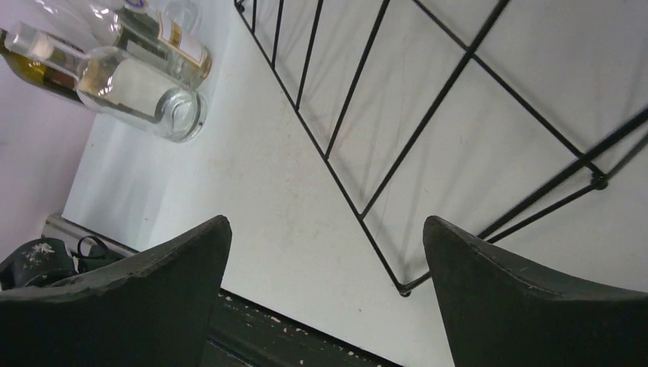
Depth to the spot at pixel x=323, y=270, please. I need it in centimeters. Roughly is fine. Close to 37 cm.
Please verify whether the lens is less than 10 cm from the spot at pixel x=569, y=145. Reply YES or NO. NO
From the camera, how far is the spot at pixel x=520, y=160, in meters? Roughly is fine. Estimated at 0.31 m.
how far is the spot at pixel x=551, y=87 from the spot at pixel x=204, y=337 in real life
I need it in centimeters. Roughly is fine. Estimated: 35 cm.
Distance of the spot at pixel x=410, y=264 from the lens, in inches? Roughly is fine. It's roughly 13 in from the lens.
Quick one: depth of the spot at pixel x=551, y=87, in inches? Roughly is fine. Estimated at 12 in.
